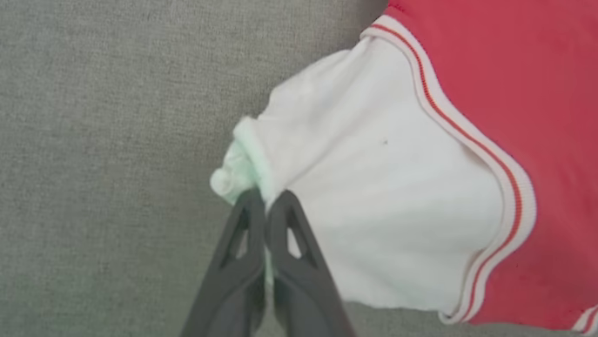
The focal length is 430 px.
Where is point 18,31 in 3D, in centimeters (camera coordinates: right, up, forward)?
(-13.7, 6.7, 19.7)

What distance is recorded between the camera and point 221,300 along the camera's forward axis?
6.9cm

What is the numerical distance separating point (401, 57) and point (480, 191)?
6.8 cm

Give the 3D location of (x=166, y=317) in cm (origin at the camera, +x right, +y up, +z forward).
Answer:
(-5.5, -6.1, 18.0)

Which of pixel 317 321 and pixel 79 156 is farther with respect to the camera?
pixel 79 156

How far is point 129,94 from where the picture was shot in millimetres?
197

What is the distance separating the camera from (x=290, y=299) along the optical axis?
0.074 m

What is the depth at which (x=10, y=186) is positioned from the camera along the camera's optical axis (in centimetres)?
17.9

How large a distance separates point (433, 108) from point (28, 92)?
0.604 feet

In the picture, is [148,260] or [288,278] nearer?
[288,278]

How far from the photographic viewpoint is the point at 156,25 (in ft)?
0.686

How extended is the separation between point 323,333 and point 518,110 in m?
0.196

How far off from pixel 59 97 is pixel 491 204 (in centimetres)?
19.4

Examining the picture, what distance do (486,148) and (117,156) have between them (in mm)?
163

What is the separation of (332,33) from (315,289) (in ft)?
0.605

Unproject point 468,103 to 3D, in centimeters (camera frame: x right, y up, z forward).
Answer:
(8.3, 3.2, 21.2)

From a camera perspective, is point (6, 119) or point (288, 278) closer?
point (288, 278)

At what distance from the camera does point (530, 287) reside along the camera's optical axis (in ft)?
0.653

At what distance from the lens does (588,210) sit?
21.1 cm

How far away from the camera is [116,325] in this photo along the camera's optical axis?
176 millimetres

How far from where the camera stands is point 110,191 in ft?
0.607
